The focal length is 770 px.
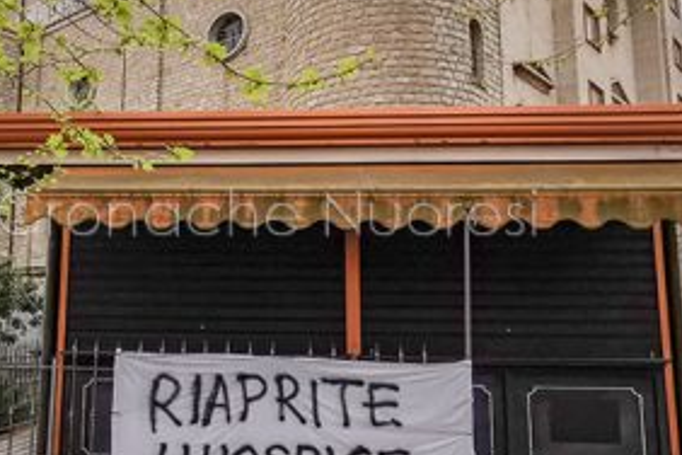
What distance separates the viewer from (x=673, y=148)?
25.1ft

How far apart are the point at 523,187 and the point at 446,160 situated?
117 centimetres

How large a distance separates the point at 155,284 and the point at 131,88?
20.2 metres

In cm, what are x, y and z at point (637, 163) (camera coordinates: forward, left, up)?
(766, -270, 61)

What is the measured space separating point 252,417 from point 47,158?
2.80m

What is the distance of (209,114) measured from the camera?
24.5ft

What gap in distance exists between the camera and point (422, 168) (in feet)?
24.8

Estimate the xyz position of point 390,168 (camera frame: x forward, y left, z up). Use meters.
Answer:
(7.52, -0.43, 0.57)

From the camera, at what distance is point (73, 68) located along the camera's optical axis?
4.84 m

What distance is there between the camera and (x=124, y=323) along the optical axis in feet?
25.2

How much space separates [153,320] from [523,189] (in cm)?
377

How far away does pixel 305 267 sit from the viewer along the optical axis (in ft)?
25.8

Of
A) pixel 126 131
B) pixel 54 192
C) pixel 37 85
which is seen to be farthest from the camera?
pixel 37 85

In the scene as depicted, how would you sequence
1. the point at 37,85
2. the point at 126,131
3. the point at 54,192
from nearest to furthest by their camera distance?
the point at 54,192 → the point at 126,131 → the point at 37,85

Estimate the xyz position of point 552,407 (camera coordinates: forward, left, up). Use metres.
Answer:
(7.79, -1.97, -1.72)

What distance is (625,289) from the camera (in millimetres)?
8000

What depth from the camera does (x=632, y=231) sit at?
8134mm

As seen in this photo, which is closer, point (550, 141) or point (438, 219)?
point (438, 219)

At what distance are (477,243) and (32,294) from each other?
1188 cm

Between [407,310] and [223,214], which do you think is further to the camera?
[407,310]

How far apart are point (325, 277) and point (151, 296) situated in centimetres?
179

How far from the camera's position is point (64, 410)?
733cm

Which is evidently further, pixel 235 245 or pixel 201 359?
pixel 235 245
